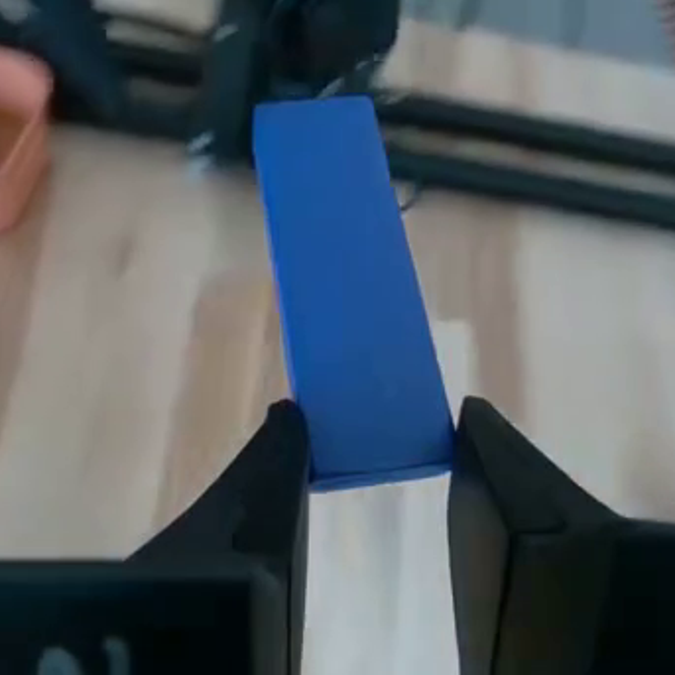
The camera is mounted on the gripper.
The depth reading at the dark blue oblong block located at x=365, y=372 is 4.3 inches.
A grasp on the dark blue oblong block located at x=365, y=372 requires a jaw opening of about 1.0 inches.
